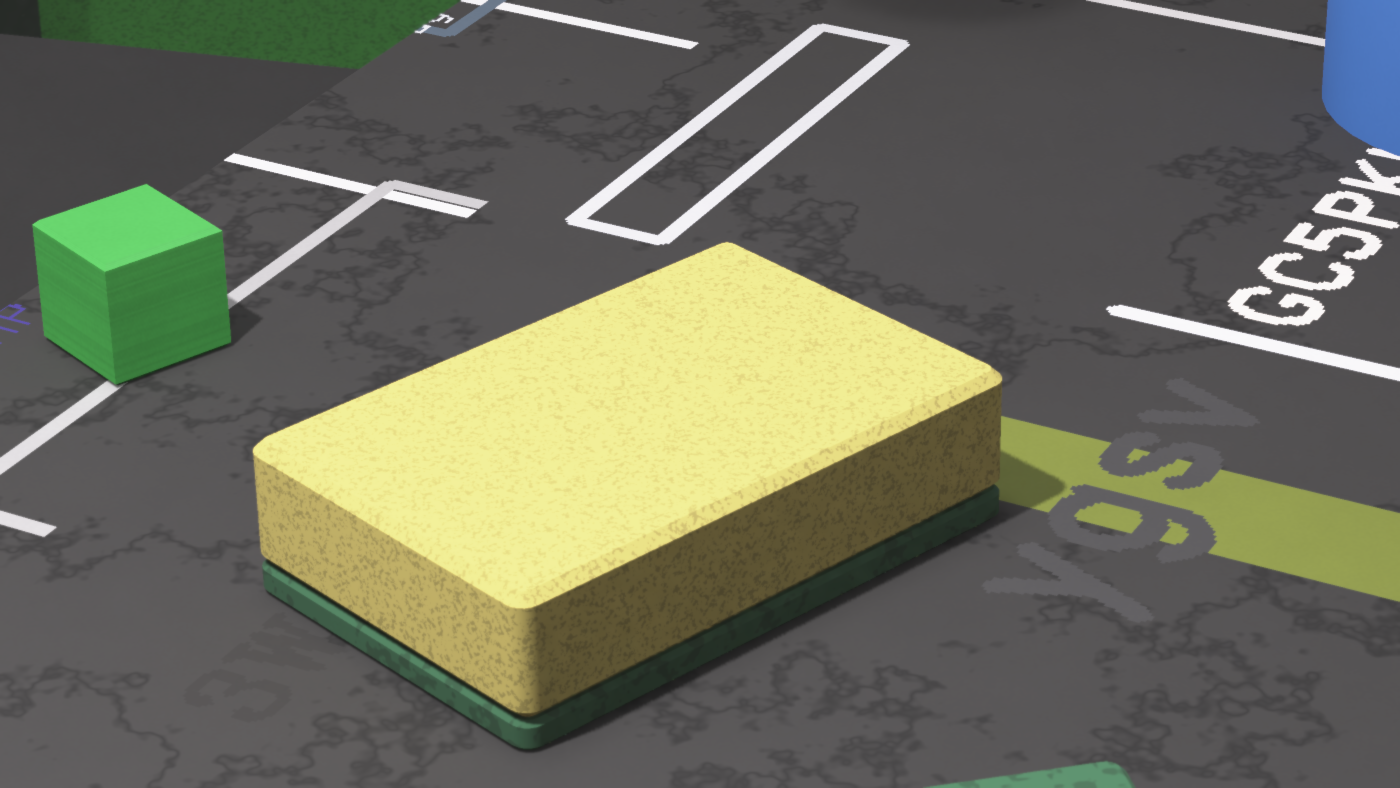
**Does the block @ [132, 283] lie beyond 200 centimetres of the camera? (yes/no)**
No.

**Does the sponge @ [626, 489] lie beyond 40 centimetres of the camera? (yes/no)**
Yes.

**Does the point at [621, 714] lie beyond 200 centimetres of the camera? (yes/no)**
No.

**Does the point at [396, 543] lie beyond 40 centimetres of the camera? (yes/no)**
Yes.

